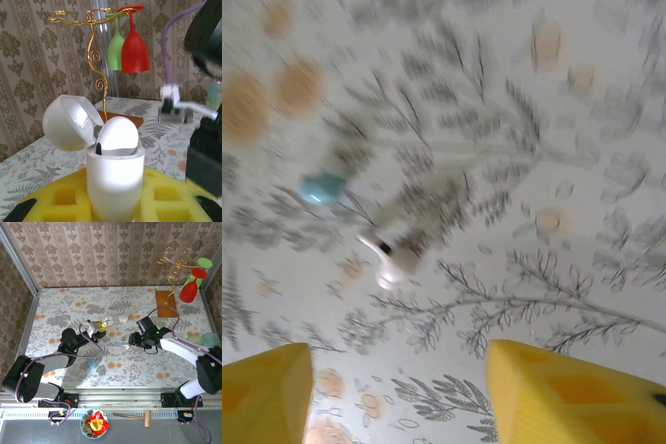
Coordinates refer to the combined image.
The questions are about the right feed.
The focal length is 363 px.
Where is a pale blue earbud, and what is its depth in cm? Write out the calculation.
Location: (322, 188)
Endpoints: (302, 184), (341, 192)
Apparent size = sqrt((341 - 302)^2 + (192 - 184)^2) = 40 px
Physical size ≈ 1.9 cm
Depth = focal length * physical size / apparent size = 363 * 1.9 / 40 = 17.2 cm
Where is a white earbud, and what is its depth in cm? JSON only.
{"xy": [391, 259], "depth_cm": 17.5}
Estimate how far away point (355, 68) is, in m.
0.172
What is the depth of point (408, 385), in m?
0.182
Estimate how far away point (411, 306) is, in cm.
17.5
